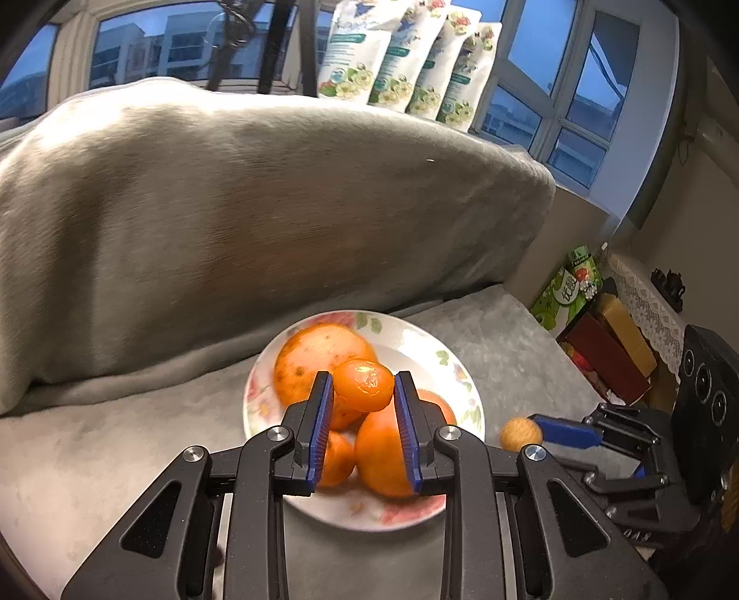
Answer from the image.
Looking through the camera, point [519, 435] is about 5 inches away.
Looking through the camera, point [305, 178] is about 6 inches away.
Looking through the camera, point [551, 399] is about 10 inches away.
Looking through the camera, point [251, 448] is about 3 inches away.
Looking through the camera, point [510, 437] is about 6 inches away.
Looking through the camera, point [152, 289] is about 5 inches away.
